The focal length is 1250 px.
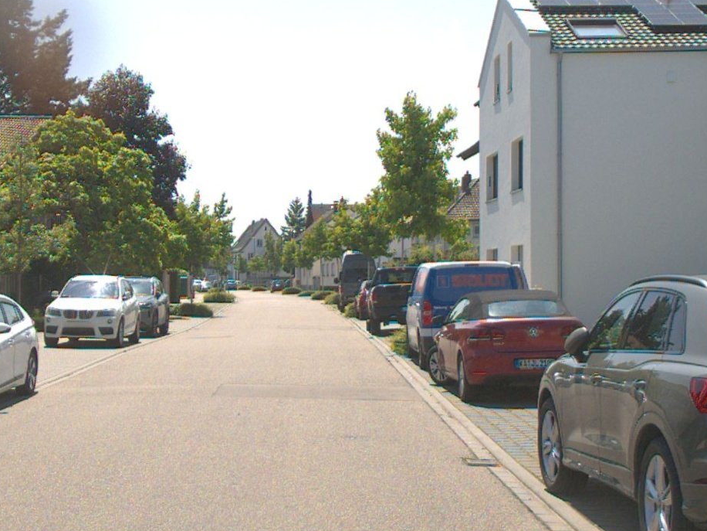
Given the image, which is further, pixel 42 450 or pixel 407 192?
pixel 407 192

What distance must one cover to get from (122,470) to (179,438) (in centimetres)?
213

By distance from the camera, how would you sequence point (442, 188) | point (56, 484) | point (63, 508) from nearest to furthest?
1. point (63, 508)
2. point (56, 484)
3. point (442, 188)

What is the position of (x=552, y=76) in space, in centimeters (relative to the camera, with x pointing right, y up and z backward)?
(527, 480, -3373)

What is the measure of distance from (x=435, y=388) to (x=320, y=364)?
509 centimetres

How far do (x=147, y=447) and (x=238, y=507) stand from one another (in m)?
3.45

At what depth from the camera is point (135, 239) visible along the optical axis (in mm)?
49555

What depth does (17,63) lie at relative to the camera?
69.3 metres

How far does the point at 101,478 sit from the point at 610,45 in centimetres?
2641

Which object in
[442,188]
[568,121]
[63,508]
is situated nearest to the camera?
[63,508]

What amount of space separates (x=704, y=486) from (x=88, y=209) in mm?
43004

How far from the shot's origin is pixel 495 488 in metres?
10.0

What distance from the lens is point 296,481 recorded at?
10.0 metres

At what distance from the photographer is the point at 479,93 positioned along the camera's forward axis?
42116 mm

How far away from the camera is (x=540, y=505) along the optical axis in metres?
9.39

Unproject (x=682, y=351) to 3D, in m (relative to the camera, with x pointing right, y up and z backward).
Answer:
(1.81, -0.45, -6.99)

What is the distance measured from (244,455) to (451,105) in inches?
725

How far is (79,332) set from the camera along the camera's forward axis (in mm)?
29418

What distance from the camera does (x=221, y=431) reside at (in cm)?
1341

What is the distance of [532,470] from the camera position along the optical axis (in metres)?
11.0

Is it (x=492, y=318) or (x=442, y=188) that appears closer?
(x=492, y=318)

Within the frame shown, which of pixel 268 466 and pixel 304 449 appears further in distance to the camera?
pixel 304 449

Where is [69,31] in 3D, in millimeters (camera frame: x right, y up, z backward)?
(-17153, 13428, -74401)
